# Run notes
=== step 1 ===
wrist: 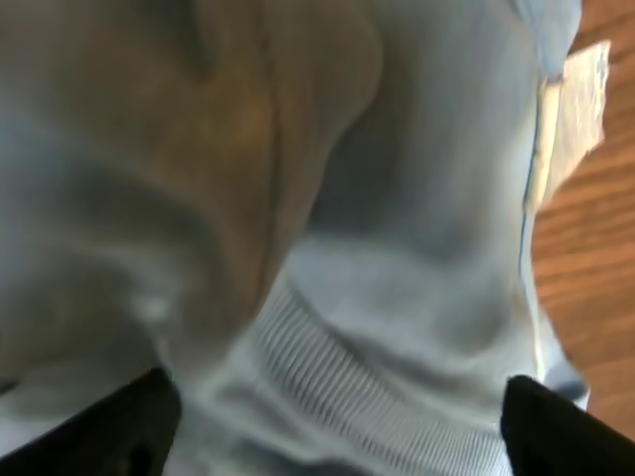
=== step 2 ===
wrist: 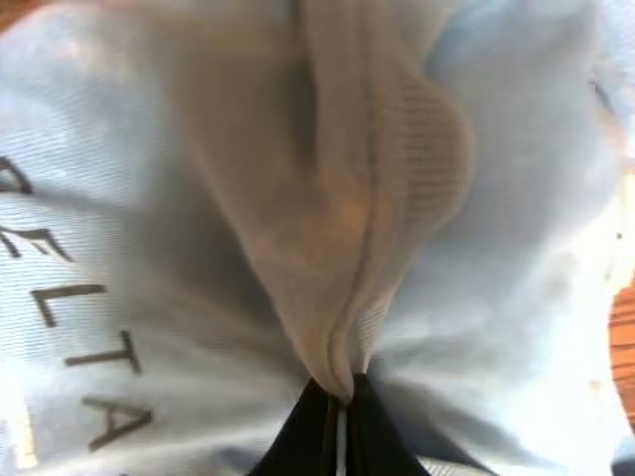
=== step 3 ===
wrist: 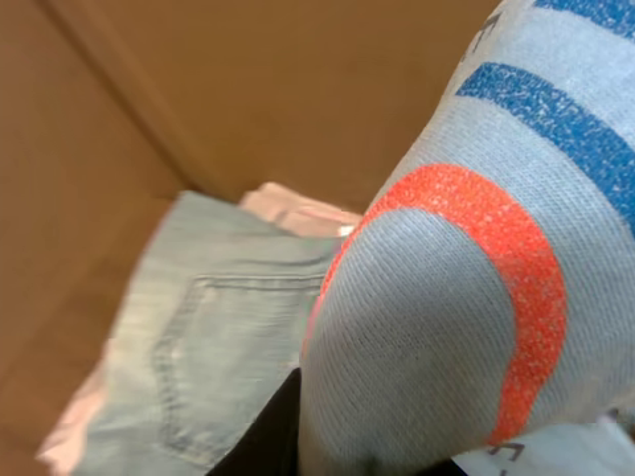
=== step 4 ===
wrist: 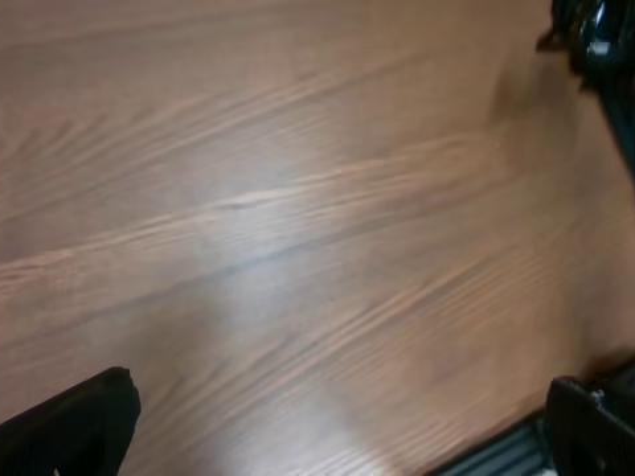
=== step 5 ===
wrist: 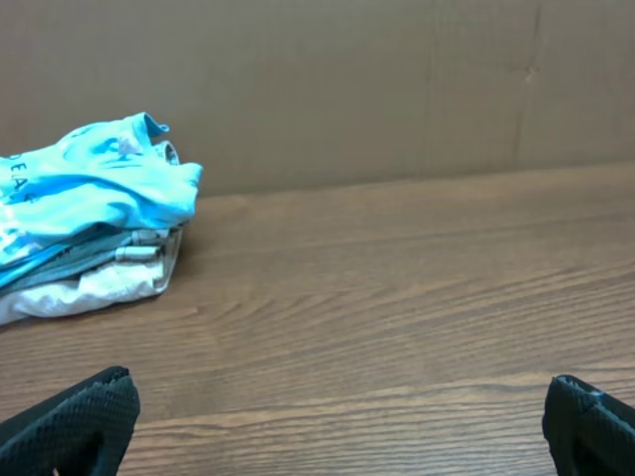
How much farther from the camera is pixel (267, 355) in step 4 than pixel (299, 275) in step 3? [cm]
16.6 centimetres.
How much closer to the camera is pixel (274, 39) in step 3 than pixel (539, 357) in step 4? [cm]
27.4 centimetres.
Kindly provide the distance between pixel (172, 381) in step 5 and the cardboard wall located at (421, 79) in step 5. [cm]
46.9 centimetres.
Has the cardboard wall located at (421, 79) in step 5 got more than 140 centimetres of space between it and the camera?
No.
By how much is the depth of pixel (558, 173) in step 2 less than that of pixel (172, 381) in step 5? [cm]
24.7 centimetres.
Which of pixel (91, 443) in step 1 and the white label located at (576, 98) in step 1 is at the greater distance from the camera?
The white label located at (576, 98) in step 1.
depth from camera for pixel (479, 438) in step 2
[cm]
10.4 centimetres.
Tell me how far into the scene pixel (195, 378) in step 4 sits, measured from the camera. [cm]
44.5 centimetres.
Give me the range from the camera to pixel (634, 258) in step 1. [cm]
14.1 centimetres.
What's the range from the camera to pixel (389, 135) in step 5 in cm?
60.2 centimetres.
